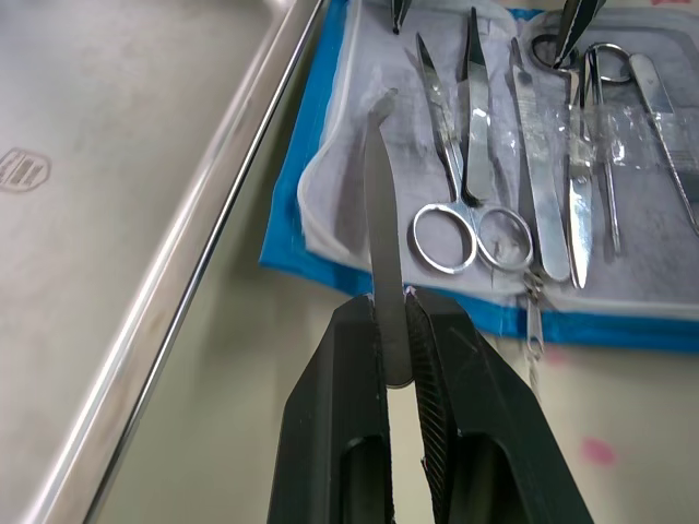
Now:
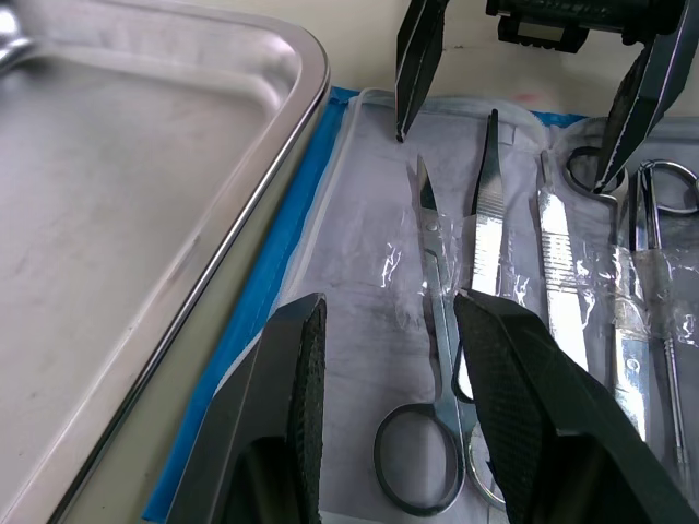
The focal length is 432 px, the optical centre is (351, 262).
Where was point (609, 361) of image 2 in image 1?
[568, 179]
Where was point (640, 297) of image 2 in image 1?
[587, 138]
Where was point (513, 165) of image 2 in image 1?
[491, 49]
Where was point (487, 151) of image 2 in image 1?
[470, 37]
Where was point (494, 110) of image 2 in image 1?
[472, 7]
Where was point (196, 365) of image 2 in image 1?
[254, 203]
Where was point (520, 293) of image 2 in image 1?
[503, 137]
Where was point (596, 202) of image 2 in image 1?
[555, 76]
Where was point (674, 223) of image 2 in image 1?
[613, 89]
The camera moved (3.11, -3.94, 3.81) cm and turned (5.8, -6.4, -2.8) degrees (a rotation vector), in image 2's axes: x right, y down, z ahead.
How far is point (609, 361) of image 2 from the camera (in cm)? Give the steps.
Same point in image 1: (568, 179)
Lens distortion: small
Corrected for the turn = (568, 179) rotated by (-5.8, 6.4, 2.8) degrees = (632, 232)
Parallax in y = 232 - 361 = -129 px
Pixels from centre = 232 - 262 = -30 px
Depth = (focal length * move down - pixels from centre * move ahead) / parallax = (432 * (-3.94) - (-30) * 3.81) / (-129) = (-1702.08 - (-114.3)) / (-129) = -1587.78 / (-129) = 12.3 cm
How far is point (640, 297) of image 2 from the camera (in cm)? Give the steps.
Same point in image 1: (587, 138)
Lens distortion: small
Corrected for the turn = (587, 138) rotated by (-5.8, 6.4, 2.8) degrees = (653, 190)
Parallax in y = 190 - 297 = -107 px
Pixels from centre = 190 - 262 = -72 px
Depth = (focal length * move down - pixels from centre * move ahead) / parallax = (432 * (-3.94) - (-72) * 3.81) / (-107) = (-1702.08 - (-274.32)) / (-107) = -1427.76 / (-107) = 13.3 cm
